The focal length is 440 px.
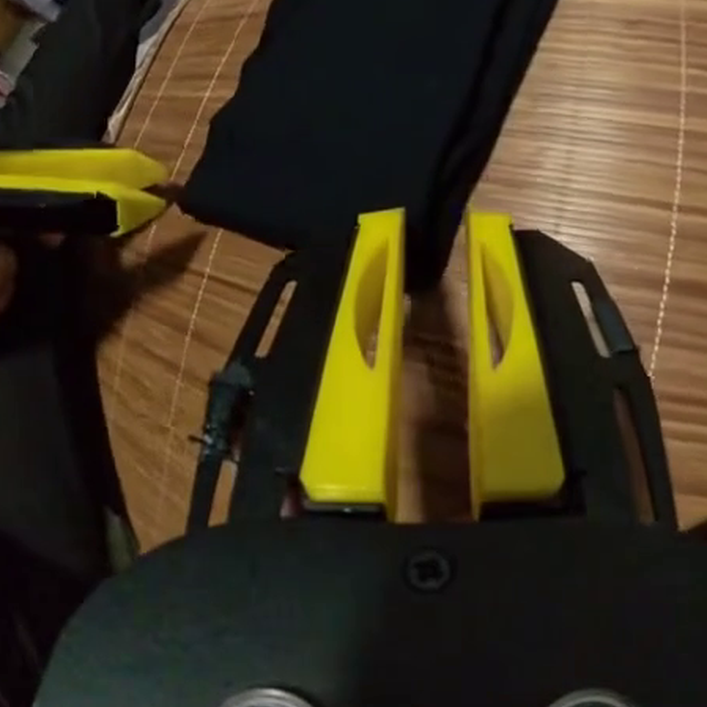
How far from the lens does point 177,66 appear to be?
32.8 centimetres

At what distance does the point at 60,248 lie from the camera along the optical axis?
1.146 feet

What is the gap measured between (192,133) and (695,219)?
0.343 metres

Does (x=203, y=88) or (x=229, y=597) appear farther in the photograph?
(x=203, y=88)

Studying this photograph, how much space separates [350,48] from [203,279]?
17.6 centimetres

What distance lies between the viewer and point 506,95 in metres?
0.196

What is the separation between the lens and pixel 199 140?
301mm

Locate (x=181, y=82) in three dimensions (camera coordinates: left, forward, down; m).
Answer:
(0.159, 0.321, -0.220)

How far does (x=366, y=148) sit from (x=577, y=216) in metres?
0.117

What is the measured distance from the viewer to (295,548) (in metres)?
0.057

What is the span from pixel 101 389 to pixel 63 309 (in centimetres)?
7.6

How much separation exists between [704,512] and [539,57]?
0.833 ft

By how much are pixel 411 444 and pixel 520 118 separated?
17.9 centimetres

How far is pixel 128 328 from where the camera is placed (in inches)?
12.80

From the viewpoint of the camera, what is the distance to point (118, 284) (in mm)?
334

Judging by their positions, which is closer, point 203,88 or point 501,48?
point 501,48

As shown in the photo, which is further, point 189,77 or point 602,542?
point 189,77

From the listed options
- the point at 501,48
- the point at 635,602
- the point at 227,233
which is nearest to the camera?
the point at 635,602

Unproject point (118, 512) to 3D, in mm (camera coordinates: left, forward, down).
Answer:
(193, 339, 137)

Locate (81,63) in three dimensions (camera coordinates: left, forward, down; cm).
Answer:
(33.8, 39.3, -30.3)

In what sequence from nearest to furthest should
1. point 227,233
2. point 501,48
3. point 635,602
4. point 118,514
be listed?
point 635,602 < point 501,48 < point 227,233 < point 118,514

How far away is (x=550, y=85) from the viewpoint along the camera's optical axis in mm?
188

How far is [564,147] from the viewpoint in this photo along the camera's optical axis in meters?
0.186
